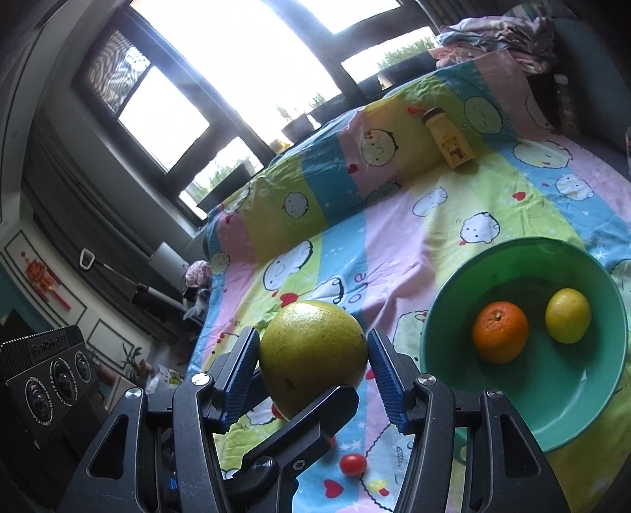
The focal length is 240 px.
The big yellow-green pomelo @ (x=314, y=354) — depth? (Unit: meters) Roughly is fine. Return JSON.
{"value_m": 0.10}
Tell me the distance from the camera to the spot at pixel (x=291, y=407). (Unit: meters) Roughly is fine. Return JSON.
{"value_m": 0.10}
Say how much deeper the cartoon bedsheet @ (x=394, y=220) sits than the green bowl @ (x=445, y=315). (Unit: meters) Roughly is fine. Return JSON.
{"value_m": 0.23}
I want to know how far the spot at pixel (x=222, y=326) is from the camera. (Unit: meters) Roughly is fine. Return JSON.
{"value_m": 0.61}
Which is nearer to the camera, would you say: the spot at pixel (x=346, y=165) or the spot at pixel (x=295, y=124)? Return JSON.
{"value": "spot at pixel (x=346, y=165)"}
